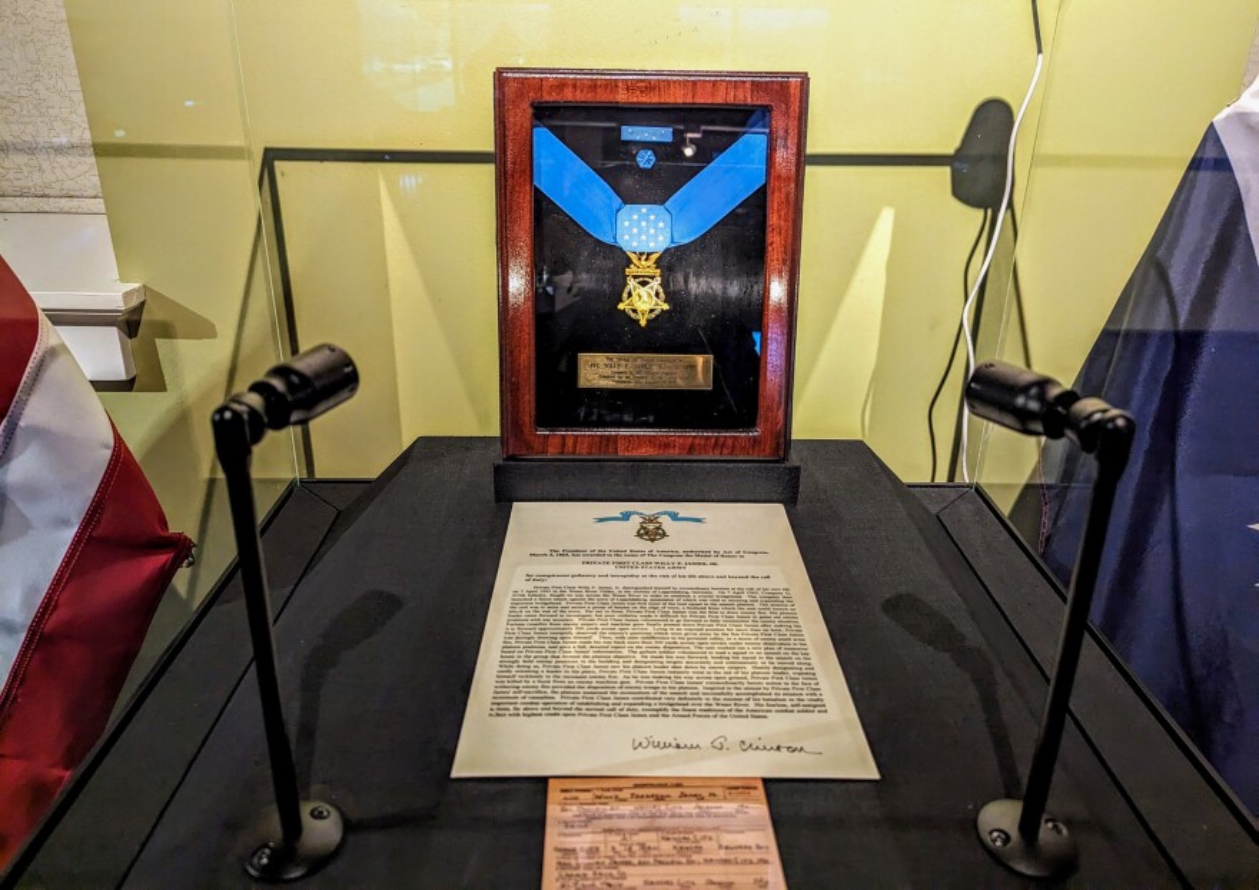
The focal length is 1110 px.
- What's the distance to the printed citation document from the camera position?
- 693 mm
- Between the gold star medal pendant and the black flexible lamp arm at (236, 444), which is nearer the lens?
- the black flexible lamp arm
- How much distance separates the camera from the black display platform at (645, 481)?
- 864 mm
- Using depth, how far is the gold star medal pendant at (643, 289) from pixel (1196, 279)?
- 389 mm
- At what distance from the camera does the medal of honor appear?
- 833 mm
